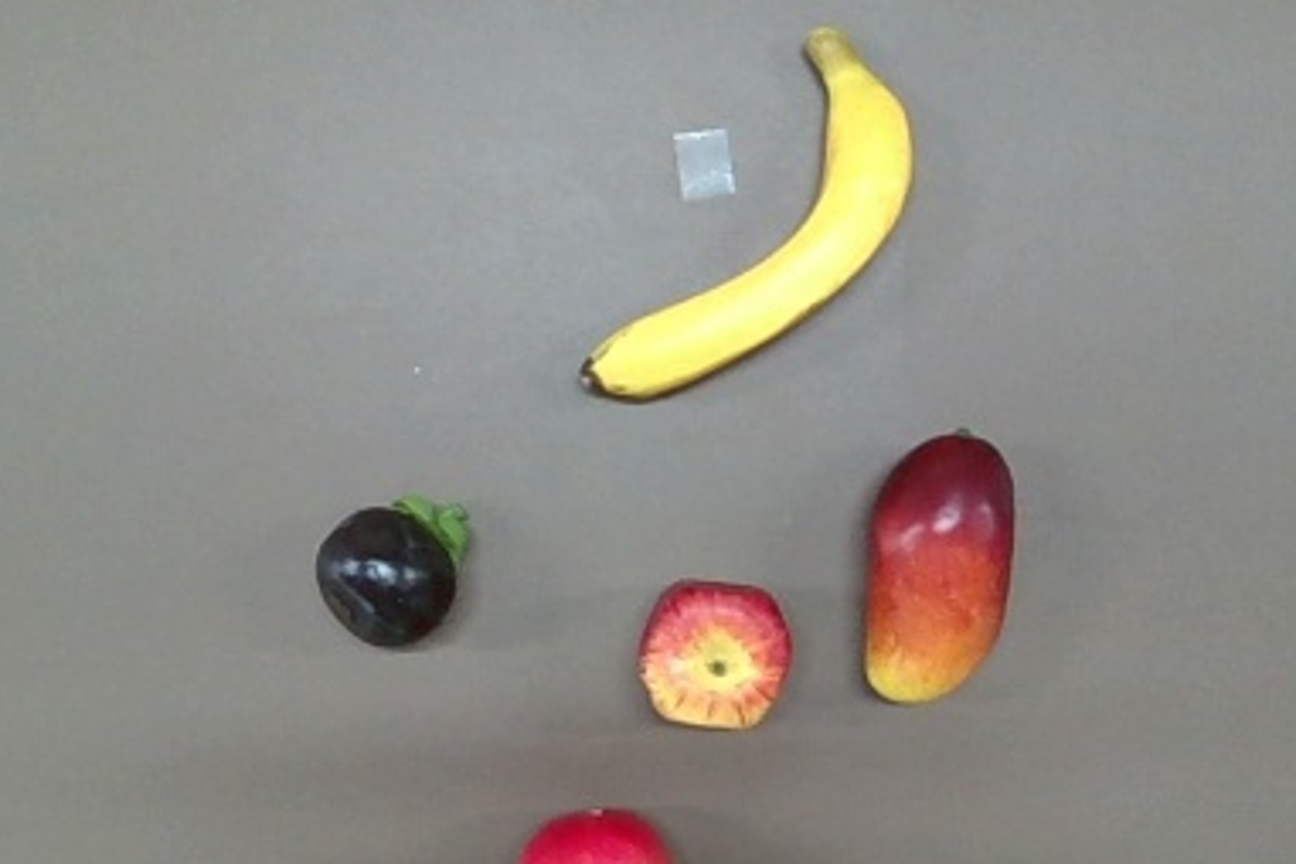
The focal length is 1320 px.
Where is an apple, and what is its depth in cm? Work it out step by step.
Location: (712, 654)
Edges: (642, 649), (791, 664)
Size in pixels = √((791 - 642)² + (664 - 649)²) = 150 px
True size ≈ 6.5 cm
Distance from the camera = focal length × true size / size in pixels = 1320 × 6.5 / 150 = 57.2 cm
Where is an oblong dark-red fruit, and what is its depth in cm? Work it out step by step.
Location: (943, 569)
Edges: (934, 697), (944, 435)
Size in pixels = √((944 - 934)² + (697 - 435)²) = 262 px
True size ≈ 11.5 cm
Distance from the camera = focal length × true size / size in pixels = 1320 × 11.5 / 262 = 57.9 cm
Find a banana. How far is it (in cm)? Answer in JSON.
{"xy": [773, 267], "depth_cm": 57.8}
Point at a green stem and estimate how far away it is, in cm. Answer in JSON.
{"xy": [443, 525], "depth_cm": 59.6}
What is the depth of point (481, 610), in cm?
62.0
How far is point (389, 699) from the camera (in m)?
0.624
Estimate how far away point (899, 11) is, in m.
0.595
